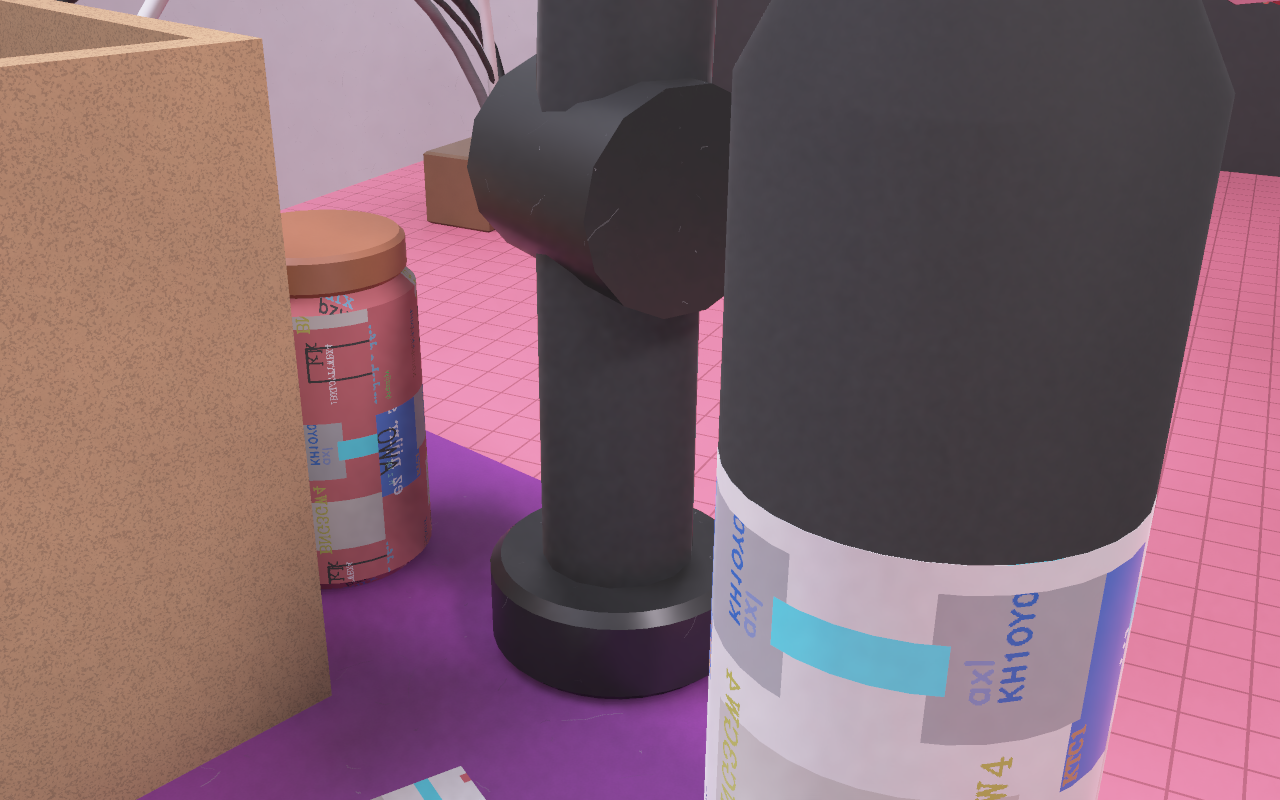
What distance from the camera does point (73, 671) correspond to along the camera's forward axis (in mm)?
360

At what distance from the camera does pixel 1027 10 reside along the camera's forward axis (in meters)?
0.193

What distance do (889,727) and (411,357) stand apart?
29.0cm

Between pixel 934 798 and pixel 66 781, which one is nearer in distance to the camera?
pixel 934 798

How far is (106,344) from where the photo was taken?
0.340 m

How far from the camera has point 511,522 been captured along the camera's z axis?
550mm

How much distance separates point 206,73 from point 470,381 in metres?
0.364

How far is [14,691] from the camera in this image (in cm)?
34.8

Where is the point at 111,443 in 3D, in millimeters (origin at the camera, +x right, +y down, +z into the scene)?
(-146, 12, 349)

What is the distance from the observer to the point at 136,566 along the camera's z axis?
0.366 metres

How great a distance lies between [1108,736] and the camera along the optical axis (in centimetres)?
26.5

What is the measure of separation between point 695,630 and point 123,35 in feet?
0.851

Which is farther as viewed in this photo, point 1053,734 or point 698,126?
point 698,126

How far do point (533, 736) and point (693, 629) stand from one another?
0.064 meters

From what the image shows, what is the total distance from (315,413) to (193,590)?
0.318ft

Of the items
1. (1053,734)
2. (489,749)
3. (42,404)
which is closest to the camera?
(1053,734)

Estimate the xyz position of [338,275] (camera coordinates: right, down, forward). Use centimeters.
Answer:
(-10.7, -4.4, 44.9)

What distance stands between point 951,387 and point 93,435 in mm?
242

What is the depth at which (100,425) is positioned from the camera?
34.5 centimetres

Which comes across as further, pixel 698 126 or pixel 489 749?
pixel 489 749

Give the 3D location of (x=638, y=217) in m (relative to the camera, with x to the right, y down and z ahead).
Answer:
(0.000, -0.053, 0.369)

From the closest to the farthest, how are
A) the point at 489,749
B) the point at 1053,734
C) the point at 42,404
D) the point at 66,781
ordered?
1. the point at 1053,734
2. the point at 42,404
3. the point at 66,781
4. the point at 489,749

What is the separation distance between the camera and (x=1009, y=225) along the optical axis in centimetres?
19.8
